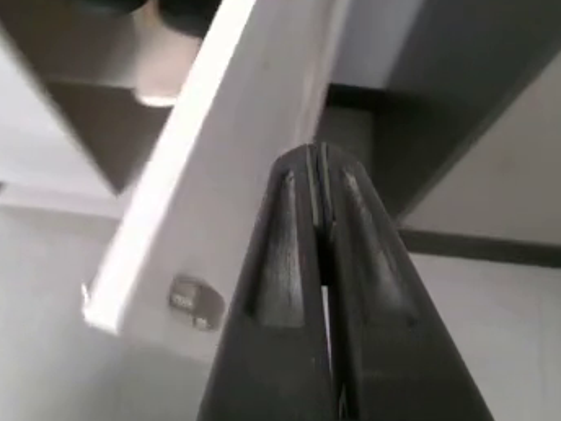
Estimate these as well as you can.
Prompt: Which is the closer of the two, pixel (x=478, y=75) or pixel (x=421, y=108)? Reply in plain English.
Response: I'd say pixel (x=478, y=75).

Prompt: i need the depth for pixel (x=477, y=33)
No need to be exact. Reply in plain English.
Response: Its depth is about 560 mm.

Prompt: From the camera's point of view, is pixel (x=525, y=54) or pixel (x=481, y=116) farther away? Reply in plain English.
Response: Pixel (x=481, y=116), it's more distant.

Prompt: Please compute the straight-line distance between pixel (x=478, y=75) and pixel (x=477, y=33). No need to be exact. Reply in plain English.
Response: Best guess: 52 mm.

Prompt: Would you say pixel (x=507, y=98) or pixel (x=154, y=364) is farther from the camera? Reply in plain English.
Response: That's pixel (x=154, y=364).

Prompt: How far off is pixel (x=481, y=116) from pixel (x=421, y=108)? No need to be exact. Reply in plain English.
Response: That's roughly 217 mm.

